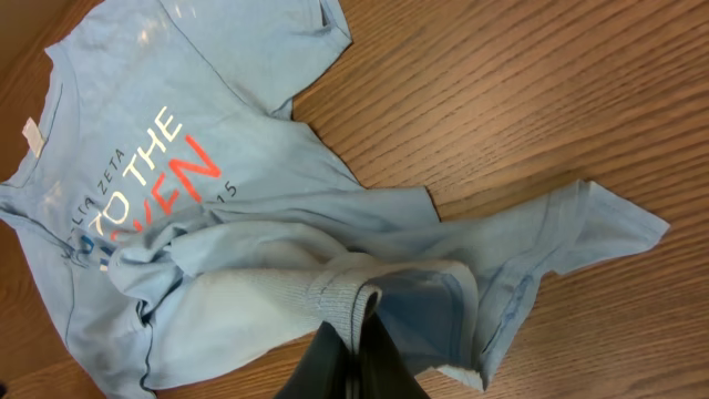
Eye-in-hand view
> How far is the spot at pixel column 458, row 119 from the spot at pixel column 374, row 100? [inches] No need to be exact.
3in
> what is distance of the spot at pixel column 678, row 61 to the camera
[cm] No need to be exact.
22cm
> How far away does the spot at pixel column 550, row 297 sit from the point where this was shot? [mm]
249mm
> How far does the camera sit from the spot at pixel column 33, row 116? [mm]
450mm
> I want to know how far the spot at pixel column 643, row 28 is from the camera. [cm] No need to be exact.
22cm
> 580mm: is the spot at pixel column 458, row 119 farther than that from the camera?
no
